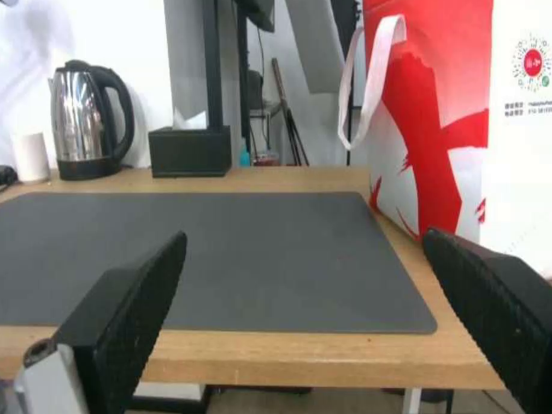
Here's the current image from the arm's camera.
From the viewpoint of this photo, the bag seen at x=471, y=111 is 30.7 centimetres away.
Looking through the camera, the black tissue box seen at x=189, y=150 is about 79.5 centimetres away.
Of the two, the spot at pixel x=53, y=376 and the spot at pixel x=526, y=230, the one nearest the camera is the spot at pixel x=53, y=376.
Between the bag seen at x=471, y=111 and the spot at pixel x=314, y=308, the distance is 22.9 centimetres.
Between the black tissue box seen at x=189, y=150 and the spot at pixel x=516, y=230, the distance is 70.1 centimetres.
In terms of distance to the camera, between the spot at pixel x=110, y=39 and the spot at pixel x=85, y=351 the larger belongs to the spot at pixel x=110, y=39.
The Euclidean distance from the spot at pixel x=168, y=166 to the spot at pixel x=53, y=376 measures 79.0 centimetres.
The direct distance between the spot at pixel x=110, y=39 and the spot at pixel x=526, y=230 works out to 99.3 centimetres.
